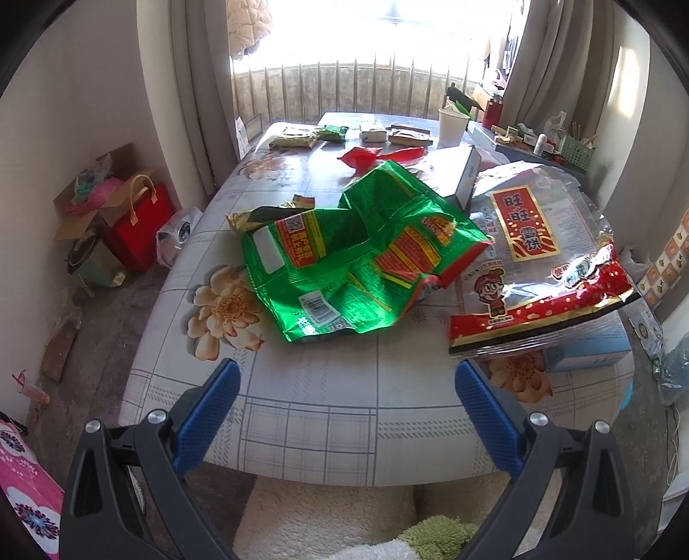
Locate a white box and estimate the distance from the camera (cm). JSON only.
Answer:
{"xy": [456, 176], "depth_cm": 27.8}

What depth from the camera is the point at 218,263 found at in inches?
10.92

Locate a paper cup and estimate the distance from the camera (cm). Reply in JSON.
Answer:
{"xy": [453, 125], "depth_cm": 47.4}

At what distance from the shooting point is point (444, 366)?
0.205 meters

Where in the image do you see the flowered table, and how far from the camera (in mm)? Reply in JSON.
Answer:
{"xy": [323, 387], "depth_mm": 196}

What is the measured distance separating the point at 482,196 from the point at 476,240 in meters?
0.115

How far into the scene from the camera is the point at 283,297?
0.240 m

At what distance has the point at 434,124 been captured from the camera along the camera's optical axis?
0.778 meters

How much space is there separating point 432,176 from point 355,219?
13.1 centimetres

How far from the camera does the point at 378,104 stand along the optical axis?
183.0cm

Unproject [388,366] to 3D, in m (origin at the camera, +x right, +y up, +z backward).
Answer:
(0.037, -0.062, -0.207)

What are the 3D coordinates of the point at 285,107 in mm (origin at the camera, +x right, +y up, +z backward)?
(-508, 1590, -1885)

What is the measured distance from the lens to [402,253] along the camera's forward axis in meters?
0.267

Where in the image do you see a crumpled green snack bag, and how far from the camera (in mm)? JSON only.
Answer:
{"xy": [358, 254], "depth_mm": 277}

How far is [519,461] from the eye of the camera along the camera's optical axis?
0.165ft

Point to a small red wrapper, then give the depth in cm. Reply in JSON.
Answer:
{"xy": [365, 157], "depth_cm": 38.2}

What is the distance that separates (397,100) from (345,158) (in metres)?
1.988

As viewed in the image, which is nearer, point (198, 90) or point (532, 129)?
point (198, 90)

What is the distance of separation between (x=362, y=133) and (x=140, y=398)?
0.578 metres

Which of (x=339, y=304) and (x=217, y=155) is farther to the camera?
(x=217, y=155)

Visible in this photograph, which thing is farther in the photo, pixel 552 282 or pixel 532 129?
pixel 532 129

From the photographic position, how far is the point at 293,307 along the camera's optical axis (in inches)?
9.28
